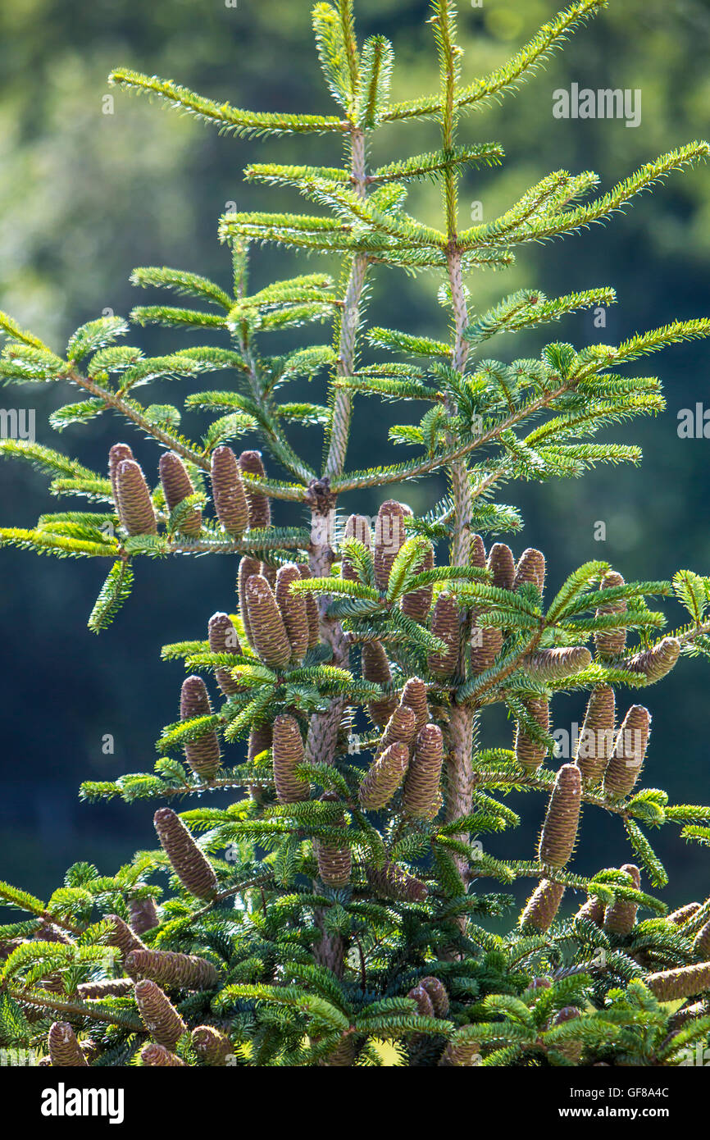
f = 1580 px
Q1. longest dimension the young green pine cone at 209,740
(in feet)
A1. Approx. 0.4 ft.

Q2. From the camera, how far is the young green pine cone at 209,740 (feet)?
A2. Approx. 6.5 ft.

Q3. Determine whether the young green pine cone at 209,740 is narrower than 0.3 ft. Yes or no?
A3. Yes.

